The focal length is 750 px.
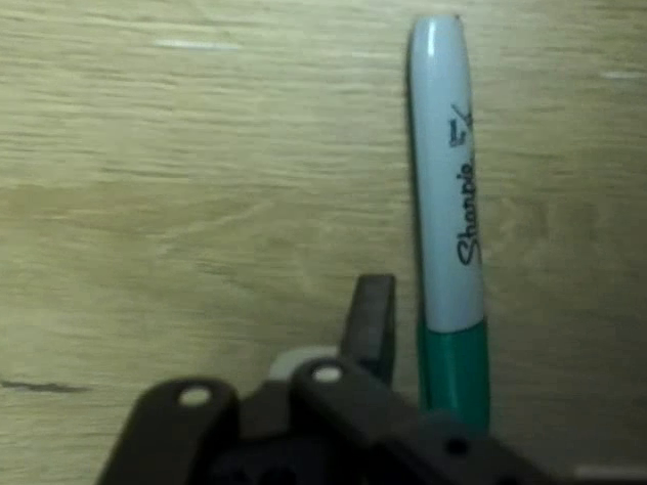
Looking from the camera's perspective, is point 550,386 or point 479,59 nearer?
point 479,59

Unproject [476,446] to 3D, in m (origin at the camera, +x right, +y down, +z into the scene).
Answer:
(0.019, 0.025, 0.091)

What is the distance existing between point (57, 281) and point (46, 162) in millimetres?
36

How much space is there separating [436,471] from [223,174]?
0.150 meters

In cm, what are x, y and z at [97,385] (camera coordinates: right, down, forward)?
(-6.9, 4.4, 24.8)

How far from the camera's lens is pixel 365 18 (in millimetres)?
205

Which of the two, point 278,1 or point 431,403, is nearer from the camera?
point 278,1

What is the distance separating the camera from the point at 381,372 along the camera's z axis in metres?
0.127

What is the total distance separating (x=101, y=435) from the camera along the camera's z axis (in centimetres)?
25.4

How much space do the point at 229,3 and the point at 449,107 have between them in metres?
0.066

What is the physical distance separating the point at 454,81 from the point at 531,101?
2.9 cm

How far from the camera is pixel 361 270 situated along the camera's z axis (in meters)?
0.229

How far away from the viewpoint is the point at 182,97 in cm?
21.7

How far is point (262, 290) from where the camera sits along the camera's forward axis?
23.3 cm

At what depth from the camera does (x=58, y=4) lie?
0.693 ft

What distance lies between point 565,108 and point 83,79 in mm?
134

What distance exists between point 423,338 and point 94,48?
0.401 feet

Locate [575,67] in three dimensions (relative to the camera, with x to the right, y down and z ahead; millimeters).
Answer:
(71, -50, 204)

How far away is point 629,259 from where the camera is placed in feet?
0.724

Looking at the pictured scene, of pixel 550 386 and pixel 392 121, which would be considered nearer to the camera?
pixel 392 121

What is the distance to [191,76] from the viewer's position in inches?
8.44
